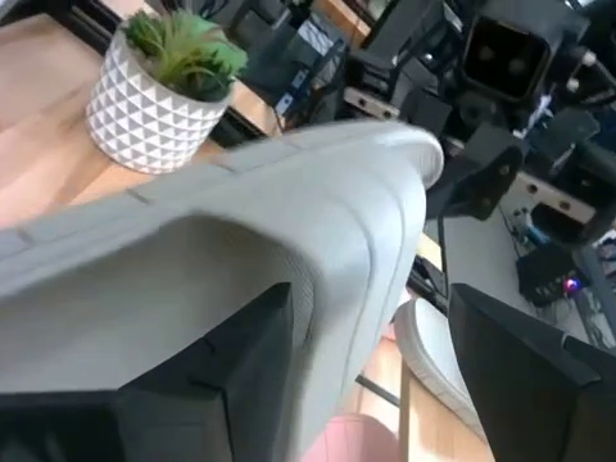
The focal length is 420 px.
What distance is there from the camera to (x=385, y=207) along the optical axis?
5.06 inches

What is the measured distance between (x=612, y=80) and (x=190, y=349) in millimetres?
297

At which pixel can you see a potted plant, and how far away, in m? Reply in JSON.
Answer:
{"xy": [171, 82], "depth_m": 0.440}

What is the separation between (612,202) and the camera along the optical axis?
0.681 ft

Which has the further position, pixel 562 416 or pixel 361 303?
pixel 361 303

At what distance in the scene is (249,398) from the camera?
2.66 inches

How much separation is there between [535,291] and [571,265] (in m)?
0.351

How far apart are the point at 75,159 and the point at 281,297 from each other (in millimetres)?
457

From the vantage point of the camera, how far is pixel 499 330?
79mm

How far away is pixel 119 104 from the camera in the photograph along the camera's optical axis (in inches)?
17.67

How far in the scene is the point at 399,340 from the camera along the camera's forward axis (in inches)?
14.93

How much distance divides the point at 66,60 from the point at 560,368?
0.628 meters

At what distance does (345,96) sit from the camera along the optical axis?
286mm

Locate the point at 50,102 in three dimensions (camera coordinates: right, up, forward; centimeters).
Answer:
(-28.8, 14.5, 49.1)

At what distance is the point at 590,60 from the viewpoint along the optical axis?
0.241m

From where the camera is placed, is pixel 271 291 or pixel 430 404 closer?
pixel 271 291

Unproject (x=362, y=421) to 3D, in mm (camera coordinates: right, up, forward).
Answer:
(57, -196, 428)

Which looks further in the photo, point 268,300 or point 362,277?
point 362,277
